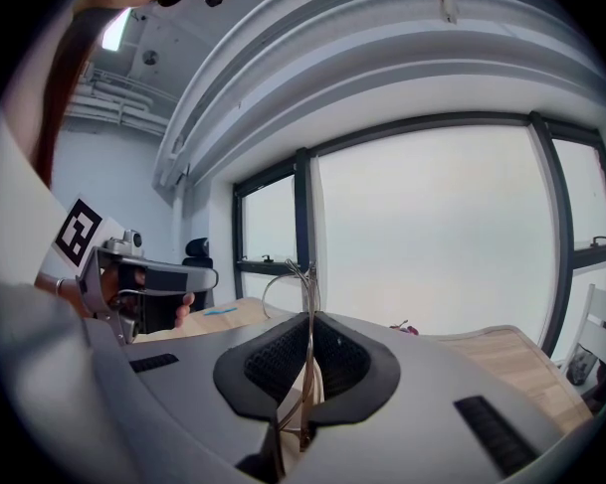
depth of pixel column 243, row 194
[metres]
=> 1.454 m
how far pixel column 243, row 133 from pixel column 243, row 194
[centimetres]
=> 59.7 cm
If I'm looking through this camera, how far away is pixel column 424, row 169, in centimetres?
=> 62.8 cm
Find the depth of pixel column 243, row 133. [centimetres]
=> 101.4 cm
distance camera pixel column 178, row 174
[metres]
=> 1.383 m
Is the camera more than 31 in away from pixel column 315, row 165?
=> yes
